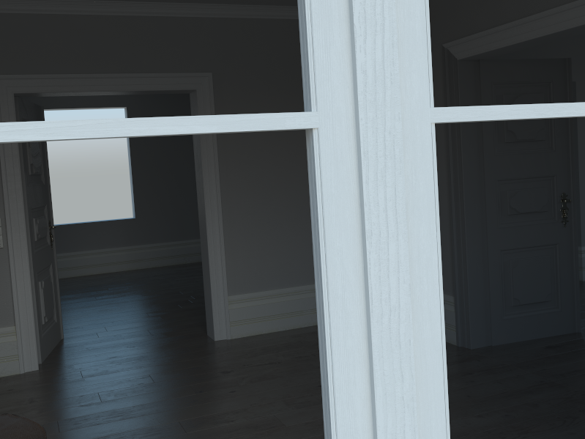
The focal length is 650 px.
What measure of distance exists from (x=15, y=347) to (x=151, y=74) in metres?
2.30

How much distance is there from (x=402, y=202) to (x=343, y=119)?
0.12 meters

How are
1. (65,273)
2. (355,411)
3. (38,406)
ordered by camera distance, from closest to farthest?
(355,411) → (38,406) → (65,273)

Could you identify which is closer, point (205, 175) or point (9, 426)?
point (9, 426)

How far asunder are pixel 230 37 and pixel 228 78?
34cm

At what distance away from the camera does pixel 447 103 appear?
185 inches

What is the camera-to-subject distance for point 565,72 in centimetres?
487

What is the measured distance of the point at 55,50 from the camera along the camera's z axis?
4787 millimetres

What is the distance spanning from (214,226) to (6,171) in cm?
164

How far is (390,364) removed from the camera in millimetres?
736

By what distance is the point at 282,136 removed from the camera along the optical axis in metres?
5.54

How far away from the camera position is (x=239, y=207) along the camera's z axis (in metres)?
5.43

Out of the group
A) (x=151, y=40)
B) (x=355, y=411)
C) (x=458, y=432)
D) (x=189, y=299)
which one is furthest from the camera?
(x=189, y=299)

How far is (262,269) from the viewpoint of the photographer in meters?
5.54

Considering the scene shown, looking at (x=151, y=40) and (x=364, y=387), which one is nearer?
(x=364, y=387)

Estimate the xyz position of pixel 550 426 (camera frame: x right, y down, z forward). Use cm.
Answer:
(131, 105, 337)

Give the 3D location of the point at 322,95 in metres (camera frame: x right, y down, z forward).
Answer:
(0.03, -0.13, 0.69)

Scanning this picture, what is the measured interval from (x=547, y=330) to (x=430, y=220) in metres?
4.62

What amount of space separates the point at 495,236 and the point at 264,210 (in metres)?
1.87

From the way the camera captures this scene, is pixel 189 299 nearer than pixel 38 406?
No

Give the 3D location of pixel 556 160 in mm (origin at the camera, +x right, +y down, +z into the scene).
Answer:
(1962, -442, 4892)

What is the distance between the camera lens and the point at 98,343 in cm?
552

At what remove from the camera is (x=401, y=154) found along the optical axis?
2.39ft
